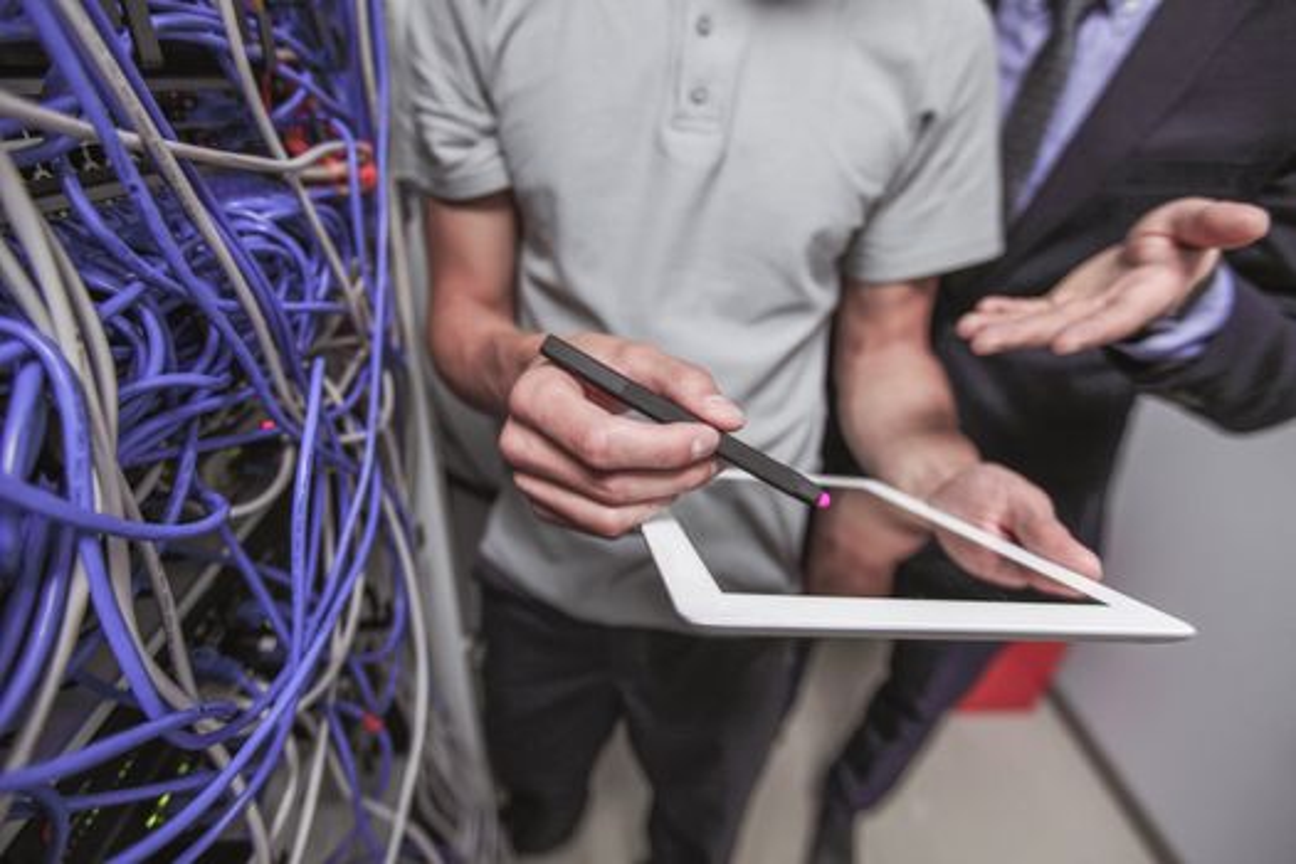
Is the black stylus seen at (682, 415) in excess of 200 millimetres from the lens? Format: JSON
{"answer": true}
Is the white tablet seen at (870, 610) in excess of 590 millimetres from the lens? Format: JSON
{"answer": false}
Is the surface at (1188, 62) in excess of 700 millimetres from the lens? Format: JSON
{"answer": false}
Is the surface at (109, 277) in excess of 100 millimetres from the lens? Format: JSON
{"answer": true}
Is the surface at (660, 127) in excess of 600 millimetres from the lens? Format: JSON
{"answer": false}
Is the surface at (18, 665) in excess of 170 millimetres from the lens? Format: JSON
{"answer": true}
